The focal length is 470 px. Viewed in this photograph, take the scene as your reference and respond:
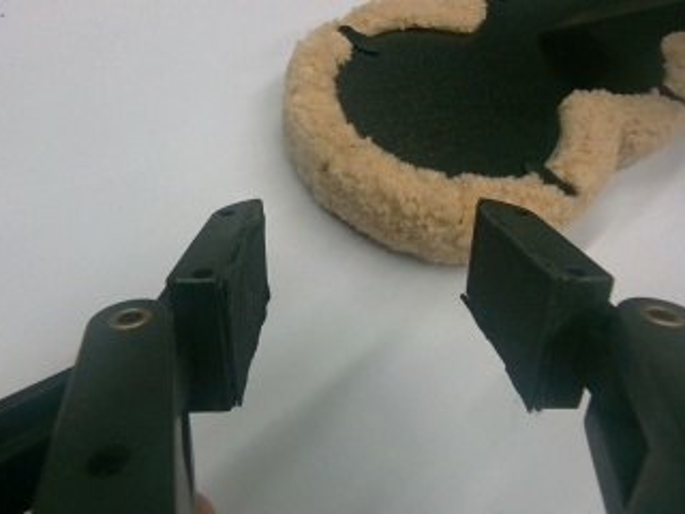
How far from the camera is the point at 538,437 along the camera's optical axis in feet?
0.472

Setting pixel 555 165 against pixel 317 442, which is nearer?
pixel 317 442

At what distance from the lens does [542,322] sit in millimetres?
80

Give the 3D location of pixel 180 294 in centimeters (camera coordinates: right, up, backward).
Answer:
(-2.6, -0.6, -7.5)

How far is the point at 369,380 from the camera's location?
147 mm

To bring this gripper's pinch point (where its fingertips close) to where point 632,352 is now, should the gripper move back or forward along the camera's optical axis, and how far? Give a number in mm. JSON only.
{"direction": "back", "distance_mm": 41}

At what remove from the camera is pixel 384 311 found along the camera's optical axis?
0.525ft

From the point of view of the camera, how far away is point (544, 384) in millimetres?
83

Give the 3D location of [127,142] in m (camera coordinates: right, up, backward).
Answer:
(-0.086, 0.046, -0.185)

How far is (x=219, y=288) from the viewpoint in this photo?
0.075 m

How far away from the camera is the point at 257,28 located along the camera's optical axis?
9.35 inches

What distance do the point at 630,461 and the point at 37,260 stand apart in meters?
0.170

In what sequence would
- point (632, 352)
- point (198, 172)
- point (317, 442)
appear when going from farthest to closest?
point (198, 172), point (317, 442), point (632, 352)

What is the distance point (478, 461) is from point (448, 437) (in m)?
0.011

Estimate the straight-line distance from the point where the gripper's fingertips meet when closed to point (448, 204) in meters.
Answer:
0.054

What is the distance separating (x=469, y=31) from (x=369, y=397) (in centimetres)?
16.7

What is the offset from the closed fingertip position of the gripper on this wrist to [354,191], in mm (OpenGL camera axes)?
(0, 17, -49)

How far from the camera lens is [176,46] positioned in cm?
22.2

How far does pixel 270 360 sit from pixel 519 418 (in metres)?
0.080

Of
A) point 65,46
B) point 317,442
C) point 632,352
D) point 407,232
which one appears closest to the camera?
point 632,352

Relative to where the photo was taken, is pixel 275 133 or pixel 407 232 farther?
pixel 275 133

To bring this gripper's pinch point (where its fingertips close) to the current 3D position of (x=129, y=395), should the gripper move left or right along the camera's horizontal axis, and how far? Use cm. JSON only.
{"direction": "left", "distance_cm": 3.2}

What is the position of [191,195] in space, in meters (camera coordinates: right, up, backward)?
(-0.057, 0.023, -0.175)

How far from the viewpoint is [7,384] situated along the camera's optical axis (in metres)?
0.132

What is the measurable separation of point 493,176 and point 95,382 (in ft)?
0.462

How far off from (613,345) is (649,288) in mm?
134

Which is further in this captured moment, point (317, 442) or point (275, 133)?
point (275, 133)
